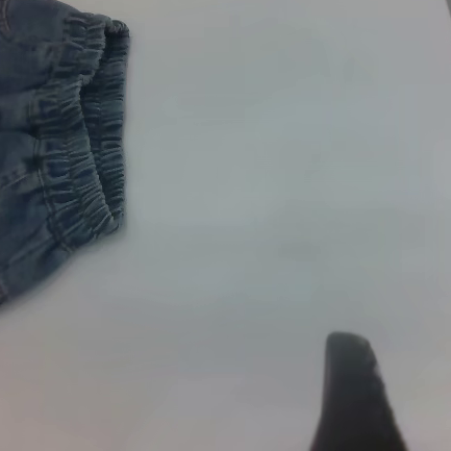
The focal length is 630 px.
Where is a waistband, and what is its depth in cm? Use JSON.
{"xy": [83, 128], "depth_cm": 52.8}
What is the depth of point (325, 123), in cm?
53.7
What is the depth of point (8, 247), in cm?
46.7
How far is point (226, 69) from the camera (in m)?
0.57
